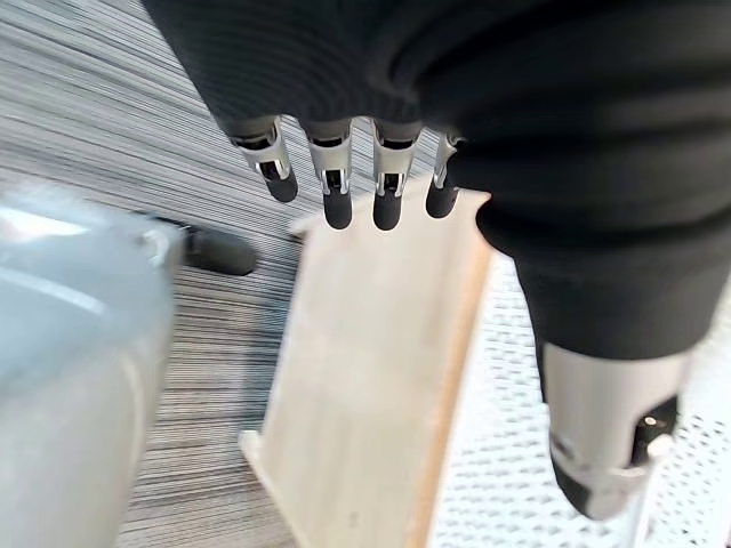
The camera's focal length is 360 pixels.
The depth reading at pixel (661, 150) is 4.2 cm.
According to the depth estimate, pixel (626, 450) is 6.5 cm from the camera.
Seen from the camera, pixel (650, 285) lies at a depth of 5.0 cm.
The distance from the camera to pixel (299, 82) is 7.3 cm.
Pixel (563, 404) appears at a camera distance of 6.9 cm.
